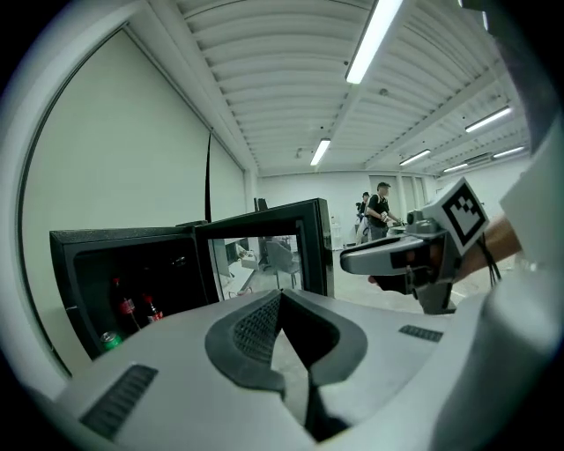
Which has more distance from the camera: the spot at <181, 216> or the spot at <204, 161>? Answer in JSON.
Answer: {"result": "spot at <204, 161>"}
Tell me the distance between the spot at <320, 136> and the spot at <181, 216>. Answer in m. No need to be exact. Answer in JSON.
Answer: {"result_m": 3.2}
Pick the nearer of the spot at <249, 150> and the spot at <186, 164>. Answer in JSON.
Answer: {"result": "spot at <186, 164>"}
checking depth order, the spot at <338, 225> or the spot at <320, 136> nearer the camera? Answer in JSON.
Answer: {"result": "spot at <320, 136>"}
